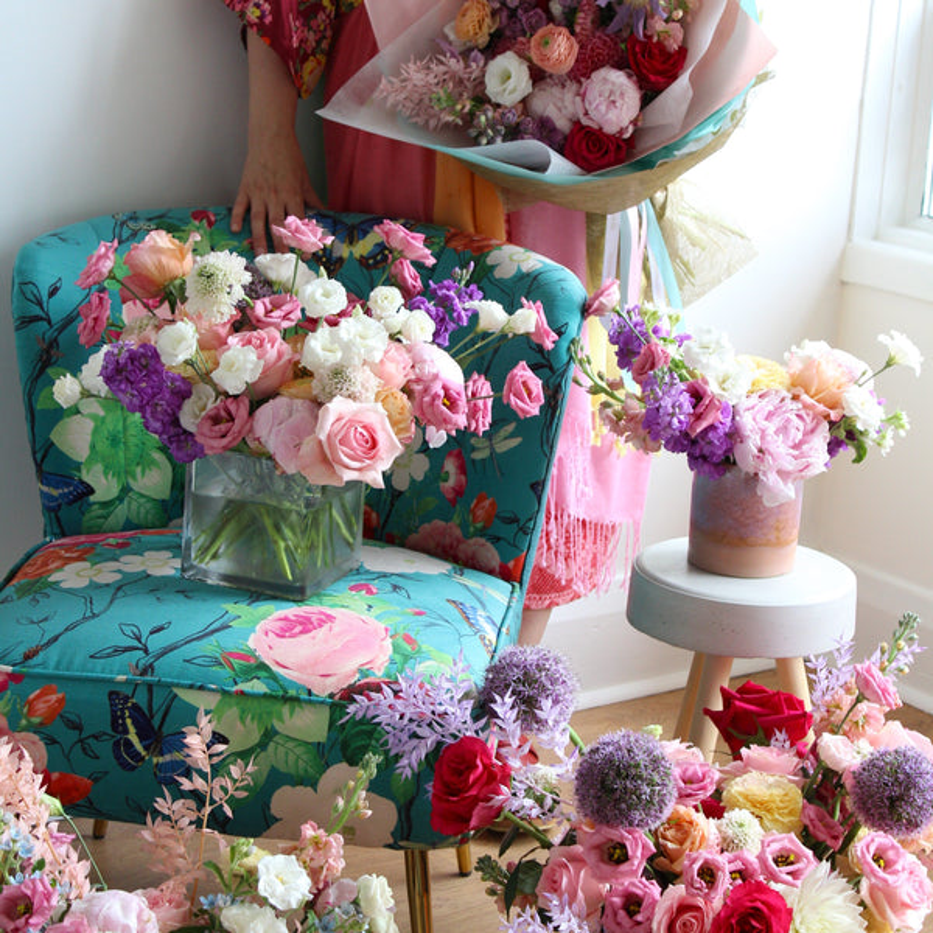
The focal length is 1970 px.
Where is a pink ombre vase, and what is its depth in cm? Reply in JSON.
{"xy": [740, 527], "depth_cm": 214.6}
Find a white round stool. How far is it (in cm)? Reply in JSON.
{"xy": [739, 622], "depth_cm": 210.4}
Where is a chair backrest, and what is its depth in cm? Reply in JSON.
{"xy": [419, 484], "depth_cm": 221.7}
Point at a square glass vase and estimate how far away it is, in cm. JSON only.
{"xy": [268, 527], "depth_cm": 200.0}
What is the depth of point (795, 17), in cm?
273.1
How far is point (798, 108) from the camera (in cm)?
278.0
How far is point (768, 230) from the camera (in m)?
2.824
